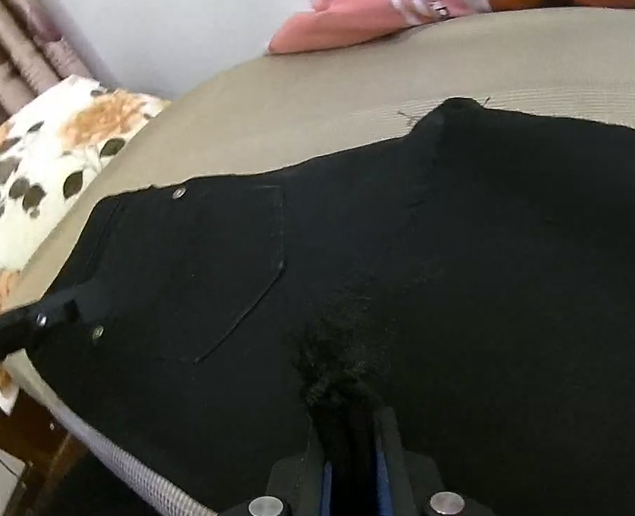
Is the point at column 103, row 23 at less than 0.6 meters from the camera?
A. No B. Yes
A
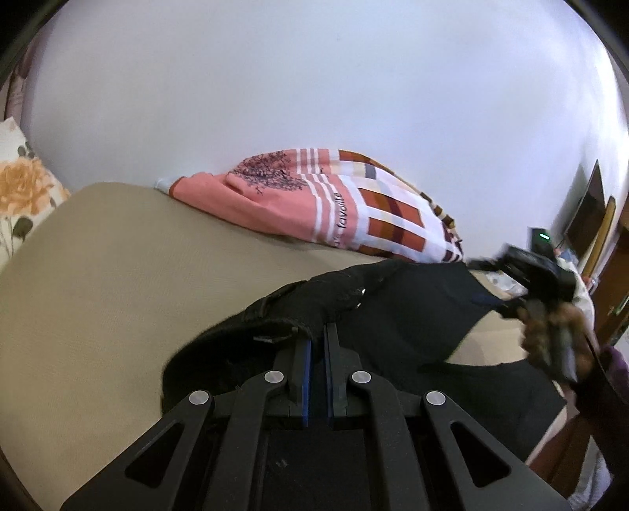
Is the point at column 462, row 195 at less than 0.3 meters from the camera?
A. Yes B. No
B
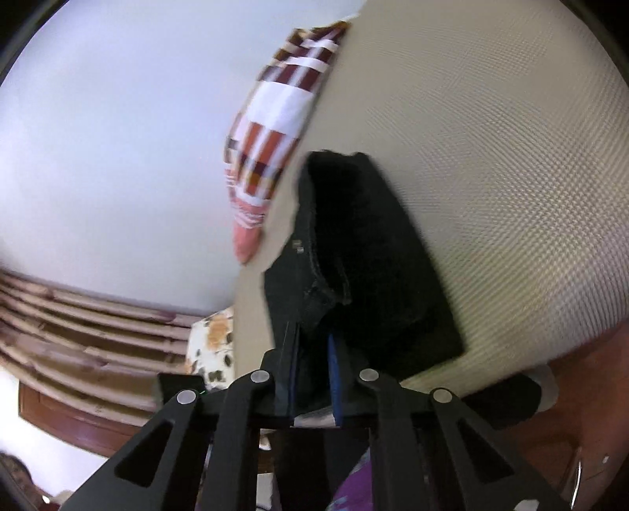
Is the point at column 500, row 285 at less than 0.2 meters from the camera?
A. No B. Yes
B
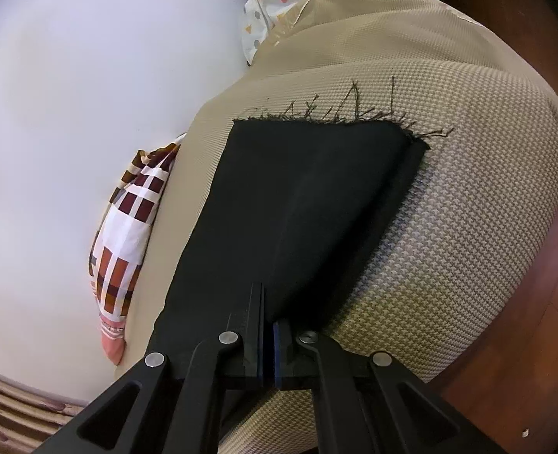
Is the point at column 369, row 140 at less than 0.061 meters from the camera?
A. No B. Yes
A
